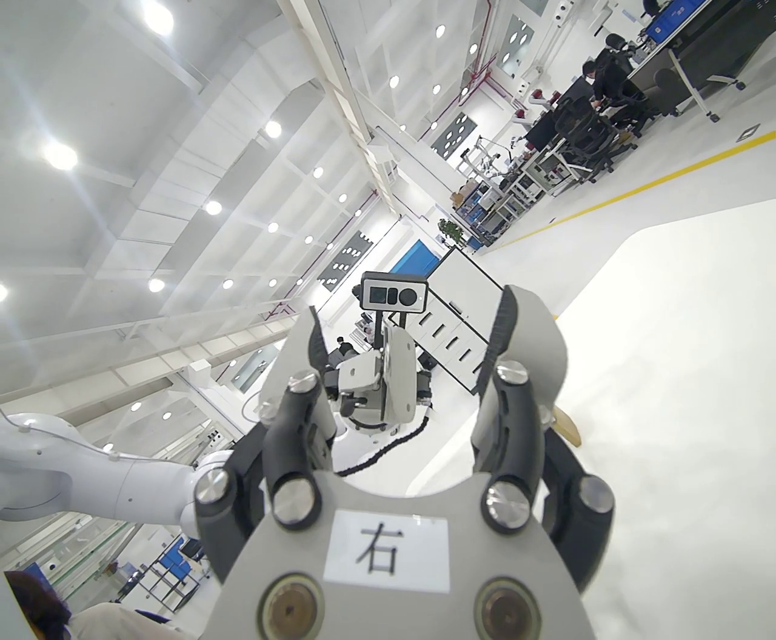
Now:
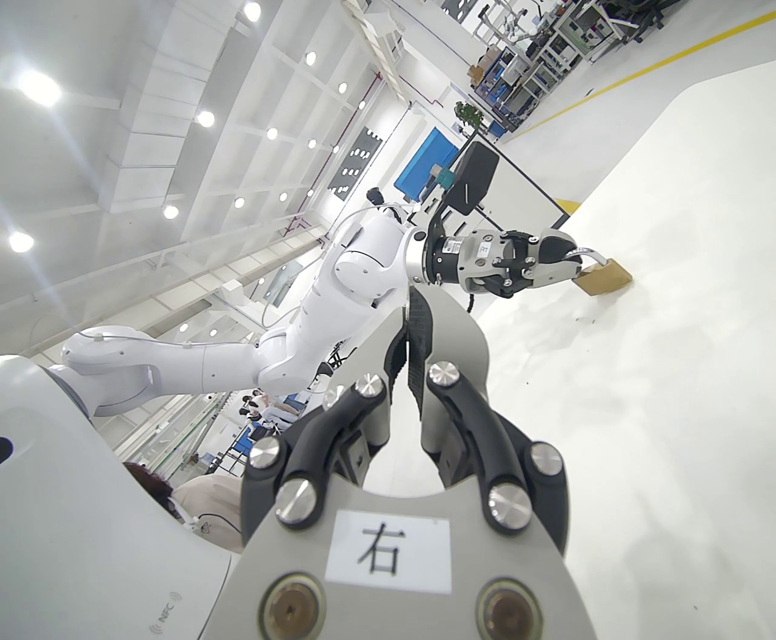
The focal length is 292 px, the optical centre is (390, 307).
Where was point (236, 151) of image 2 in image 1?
[235, 238]
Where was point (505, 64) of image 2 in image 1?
[482, 193]
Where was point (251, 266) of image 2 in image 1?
[225, 347]
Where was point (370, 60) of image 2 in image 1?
[368, 179]
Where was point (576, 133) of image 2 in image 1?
[543, 253]
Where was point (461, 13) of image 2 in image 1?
[446, 153]
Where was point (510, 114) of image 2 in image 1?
[485, 232]
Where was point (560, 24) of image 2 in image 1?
[527, 166]
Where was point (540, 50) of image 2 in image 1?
[510, 184]
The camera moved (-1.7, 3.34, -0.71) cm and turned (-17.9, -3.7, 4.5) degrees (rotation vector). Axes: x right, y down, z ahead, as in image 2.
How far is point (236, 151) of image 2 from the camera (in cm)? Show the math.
In image 1: (235, 238)
Lens distortion: small
With the camera's turn undone = (235, 238) rotated by (17.9, 3.7, -4.5) degrees = (232, 149)
Disparity in x = 232 - 236 = -4 px, too small to triangulate
Depth by eye ≈ 405.0 cm
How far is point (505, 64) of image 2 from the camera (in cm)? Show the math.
In image 1: (482, 193)
Lens distortion: too large to triangulate
Depth by eye ≈ 468.3 cm
